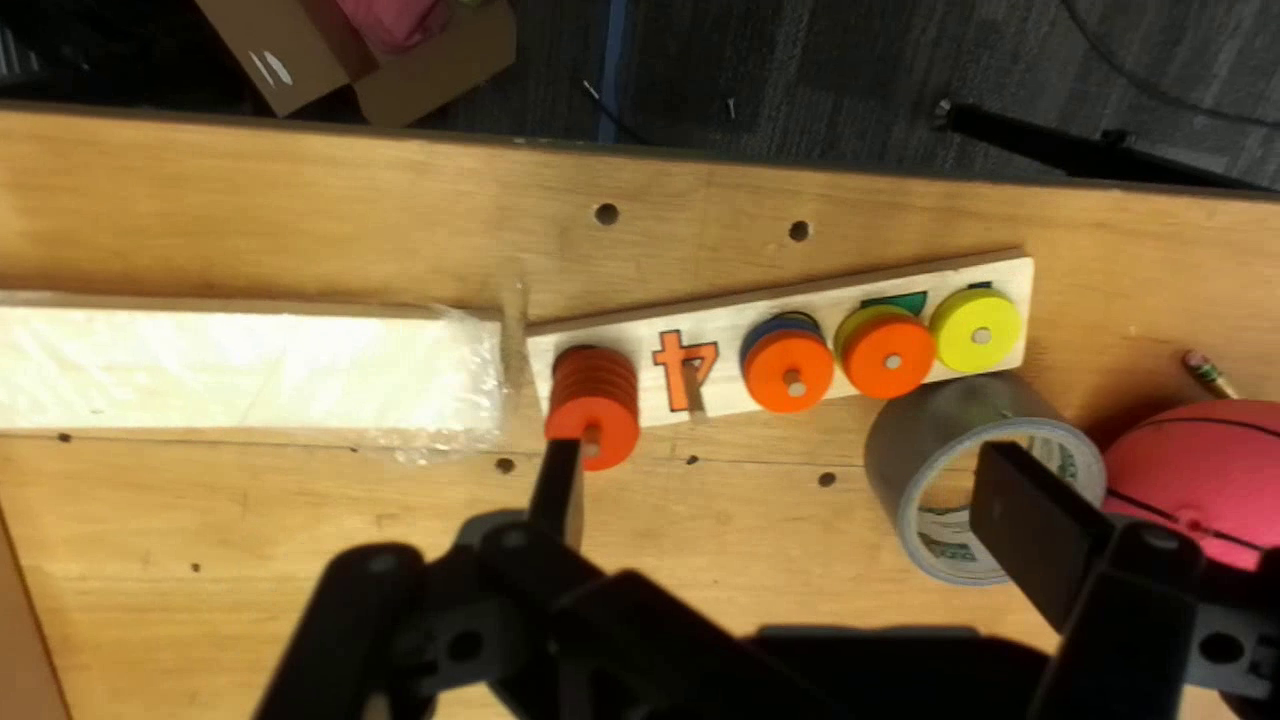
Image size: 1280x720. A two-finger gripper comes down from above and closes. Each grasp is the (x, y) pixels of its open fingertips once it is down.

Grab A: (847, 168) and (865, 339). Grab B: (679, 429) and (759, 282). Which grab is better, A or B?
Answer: B

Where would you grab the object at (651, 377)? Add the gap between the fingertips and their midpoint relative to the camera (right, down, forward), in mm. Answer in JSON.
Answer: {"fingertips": [[750, 259], [760, 440]], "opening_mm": 89, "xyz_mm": [49, -4, 318]}

